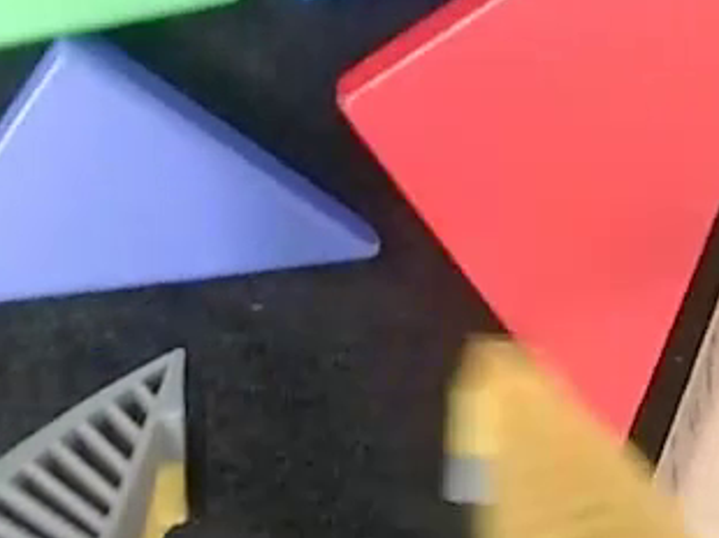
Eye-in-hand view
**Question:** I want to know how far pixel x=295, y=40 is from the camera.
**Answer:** about 13.3 cm

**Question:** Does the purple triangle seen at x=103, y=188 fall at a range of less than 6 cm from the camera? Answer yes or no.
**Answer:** no

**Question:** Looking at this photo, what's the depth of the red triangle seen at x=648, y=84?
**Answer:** about 13.1 cm

